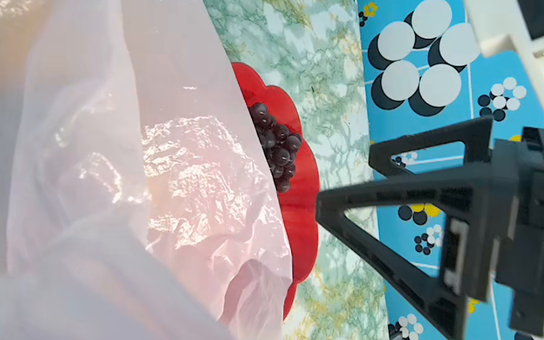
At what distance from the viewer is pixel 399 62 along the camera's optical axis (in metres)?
0.882

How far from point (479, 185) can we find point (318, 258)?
1.654 feet

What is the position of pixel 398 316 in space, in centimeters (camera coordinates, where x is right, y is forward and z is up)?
(24.6, 86.4, -26.4)

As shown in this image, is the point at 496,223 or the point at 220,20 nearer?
the point at 496,223

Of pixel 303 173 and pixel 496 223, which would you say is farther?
pixel 303 173

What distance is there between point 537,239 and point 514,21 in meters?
0.084

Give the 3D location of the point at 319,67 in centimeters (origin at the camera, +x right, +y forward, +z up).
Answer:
(8.1, 71.6, 16.6)

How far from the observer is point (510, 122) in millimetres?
765

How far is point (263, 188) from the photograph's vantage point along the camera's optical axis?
0.285 m

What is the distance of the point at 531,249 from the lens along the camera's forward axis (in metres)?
0.168

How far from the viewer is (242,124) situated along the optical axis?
27.7 cm

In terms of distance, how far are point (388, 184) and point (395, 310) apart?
0.747 meters

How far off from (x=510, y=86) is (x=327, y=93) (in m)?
0.333

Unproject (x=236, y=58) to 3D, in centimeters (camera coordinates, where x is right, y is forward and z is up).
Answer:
(-4.5, 53.5, 13.6)

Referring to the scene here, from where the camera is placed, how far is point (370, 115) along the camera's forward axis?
0.917 meters

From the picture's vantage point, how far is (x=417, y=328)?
850mm

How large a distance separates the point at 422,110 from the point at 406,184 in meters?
0.724

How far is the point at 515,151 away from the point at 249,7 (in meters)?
0.438

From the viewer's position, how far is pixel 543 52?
17.9cm

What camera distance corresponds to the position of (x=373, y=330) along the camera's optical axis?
2.563 feet
